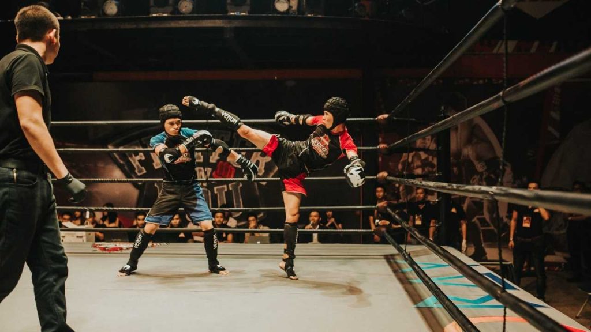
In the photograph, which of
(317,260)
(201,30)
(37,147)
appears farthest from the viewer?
(201,30)

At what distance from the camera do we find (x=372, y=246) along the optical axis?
3980mm

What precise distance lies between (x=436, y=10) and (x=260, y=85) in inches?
121

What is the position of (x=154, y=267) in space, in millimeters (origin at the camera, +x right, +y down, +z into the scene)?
(-1033, 744, 3252)

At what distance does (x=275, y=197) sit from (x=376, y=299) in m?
5.14

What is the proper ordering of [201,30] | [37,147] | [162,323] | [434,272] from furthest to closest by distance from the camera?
[201,30] → [434,272] → [162,323] → [37,147]

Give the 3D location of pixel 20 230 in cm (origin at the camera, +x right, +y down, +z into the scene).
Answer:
(-90, 21, 144)

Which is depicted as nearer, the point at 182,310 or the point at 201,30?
the point at 182,310

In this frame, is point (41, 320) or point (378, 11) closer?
point (41, 320)

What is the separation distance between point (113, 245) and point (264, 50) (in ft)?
14.3

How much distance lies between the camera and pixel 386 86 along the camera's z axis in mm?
7488

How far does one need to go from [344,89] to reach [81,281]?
545cm

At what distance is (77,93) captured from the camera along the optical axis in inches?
294

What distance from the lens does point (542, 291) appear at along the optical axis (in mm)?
5613

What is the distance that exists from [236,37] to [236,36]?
3 cm

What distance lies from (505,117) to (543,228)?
7439 mm

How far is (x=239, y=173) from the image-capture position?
7477mm

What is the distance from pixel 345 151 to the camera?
3.04 meters

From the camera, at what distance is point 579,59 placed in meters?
0.83

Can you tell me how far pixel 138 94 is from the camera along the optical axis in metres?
7.45

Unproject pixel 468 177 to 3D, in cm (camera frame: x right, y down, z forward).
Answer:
(296, 19, 754)

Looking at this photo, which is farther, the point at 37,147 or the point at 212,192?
the point at 212,192

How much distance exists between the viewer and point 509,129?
769 centimetres
